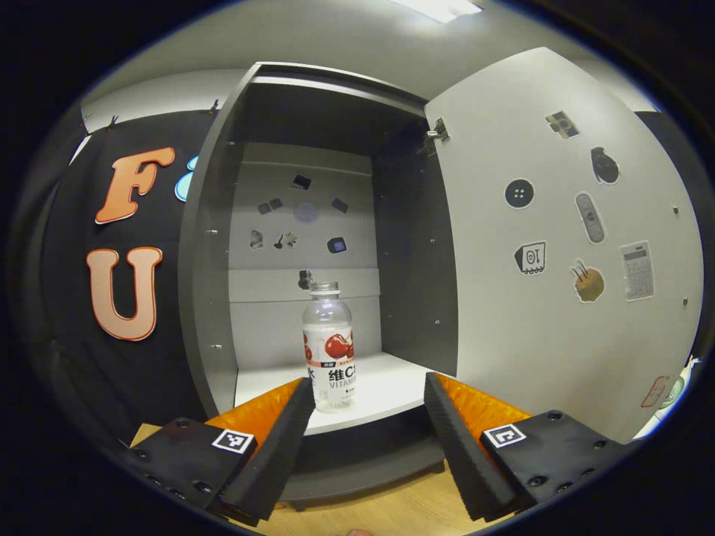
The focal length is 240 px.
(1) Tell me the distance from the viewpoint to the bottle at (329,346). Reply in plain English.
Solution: The camera is separated from the bottle at (329,346) by 27.2 cm.
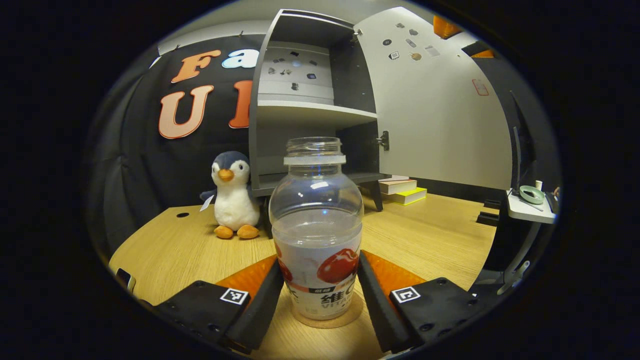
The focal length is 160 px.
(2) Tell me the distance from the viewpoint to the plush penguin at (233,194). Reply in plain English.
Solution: The camera is separated from the plush penguin at (233,194) by 34.9 cm.
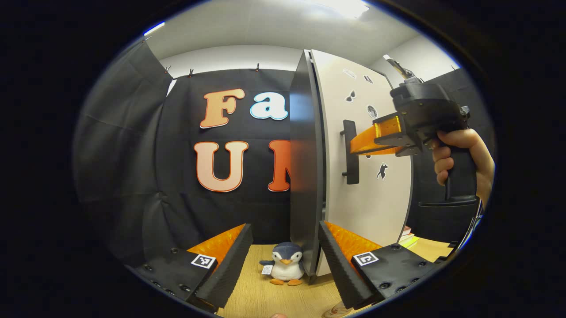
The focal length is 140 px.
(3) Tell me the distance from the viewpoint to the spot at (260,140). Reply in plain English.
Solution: The camera is separated from the spot at (260,140) by 77.1 cm.
